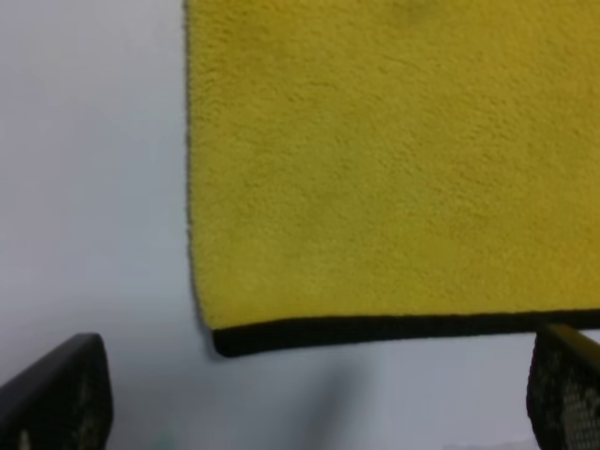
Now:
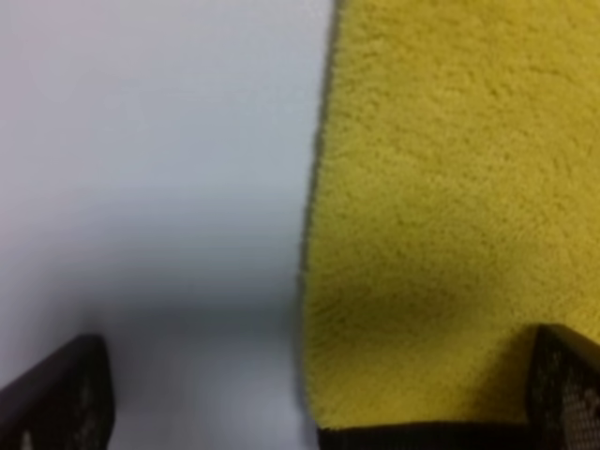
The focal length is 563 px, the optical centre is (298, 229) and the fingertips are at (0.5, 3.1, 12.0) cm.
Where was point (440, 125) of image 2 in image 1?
[261, 121]
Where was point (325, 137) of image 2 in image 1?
[191, 134]
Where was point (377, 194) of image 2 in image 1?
[228, 167]
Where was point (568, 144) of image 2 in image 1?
[342, 127]
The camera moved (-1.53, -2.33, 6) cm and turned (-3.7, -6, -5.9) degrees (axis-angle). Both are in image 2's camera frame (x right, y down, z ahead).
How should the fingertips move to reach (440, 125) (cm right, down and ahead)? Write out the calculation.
Match in image 1: (261, 121)
Lens distortion: small
With the camera's turn undone = (261, 121) rotated by (3.7, 6, 5.9) degrees = (333, 83)
Parallax in x = 333 - 440 = -107 px
Pixels from centre = 333 - 298 = 35 px
Depth = (focal length * move right - pixels from centre * move ahead) / parallax = (563 * (-1.53) - 35 * 6) / (-107) = (-861.39 - 210) / (-107) = -1071.39 / (-107) = 10.0 cm
Right of the camera = (x - centre x) * depth / focal length = (440 - 298) * 10.0 / 563 = 2.5 cm
Down from the camera = (y - centre y) * depth / focal length = (125 - 229) * 10.0 / 563 = -1.8 cm
Offset = (right, down, depth) - fingertips = (2.5, -1.8, 10.0) - (0.5, 3.1, 12.0) = (2.0, -4.9, -2.0) cm
Is that point where the fingertips would close? no
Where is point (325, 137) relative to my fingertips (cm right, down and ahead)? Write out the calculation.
Match in image 1: (191, 134)
Lens distortion: small
With the camera's turn undone = (191, 134) rotated by (3.7, 6, 5.9) degrees = (262, 90)
Parallax in x = 262 - 325 = -63 px
Pixels from centre = 262 - 298 = -36 px
Depth = (focal length * move right - pixels from centre * move ahead) / parallax = (563 * (-1.53) - (-36) * 6) / (-63) = (-861.39 - (-216)) / (-63) = -645.39 / (-63) = 10.2 cm
Right of the camera = (x - centre x) * depth / focal length = (325 - 298) * 10.2 / 563 = 0.5 cm
Down from the camera = (y - centre y) * depth / focal length = (137 - 229) * 10.2 / 563 = -1.7 cm
Offset = (right, down, depth) - fingertips = (0.5, -1.7, 10.2) - (0.5, 3.1, 12.0) = (0.0, -4.8, -1.8) cm
Is that point where the fingertips would close? no
